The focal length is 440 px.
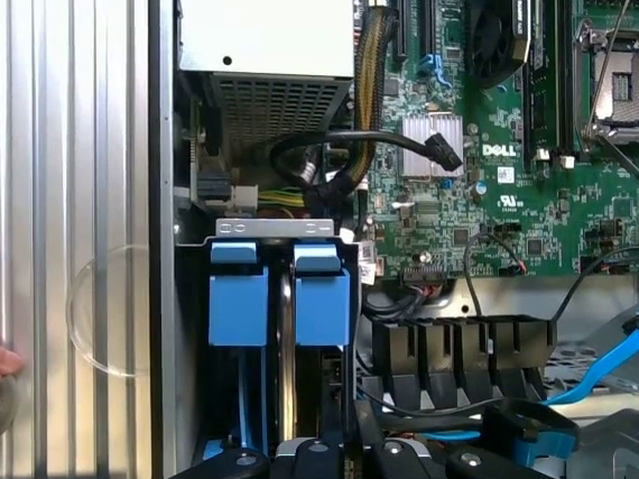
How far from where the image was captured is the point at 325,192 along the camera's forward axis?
236 millimetres

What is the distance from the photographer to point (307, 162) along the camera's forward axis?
0.306m

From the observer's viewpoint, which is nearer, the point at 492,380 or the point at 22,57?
the point at 492,380

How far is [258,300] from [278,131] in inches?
4.02

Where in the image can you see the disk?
(324, 294)

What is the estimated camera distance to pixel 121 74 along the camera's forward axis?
0.312 meters

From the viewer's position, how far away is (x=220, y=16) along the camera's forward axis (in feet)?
0.507

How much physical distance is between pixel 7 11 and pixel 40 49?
33mm

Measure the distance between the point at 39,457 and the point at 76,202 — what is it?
0.178m

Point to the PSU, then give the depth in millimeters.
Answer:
(268, 24), 157 millimeters

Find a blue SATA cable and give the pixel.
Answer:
(607, 359)

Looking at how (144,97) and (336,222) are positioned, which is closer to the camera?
(336,222)

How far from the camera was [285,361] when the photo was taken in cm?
16.4

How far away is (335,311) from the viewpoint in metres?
0.161

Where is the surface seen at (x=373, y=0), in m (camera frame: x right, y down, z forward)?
(0.037, -0.161, 0.300)

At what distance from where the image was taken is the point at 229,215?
220 mm

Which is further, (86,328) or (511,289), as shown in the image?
(511,289)

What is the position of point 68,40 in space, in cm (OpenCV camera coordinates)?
(-17.7, -14.0, 30.8)

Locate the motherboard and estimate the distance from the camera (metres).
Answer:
[482,197], 0.321 metres

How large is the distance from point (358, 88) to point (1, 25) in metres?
0.260

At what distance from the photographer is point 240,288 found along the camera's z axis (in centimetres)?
16.1
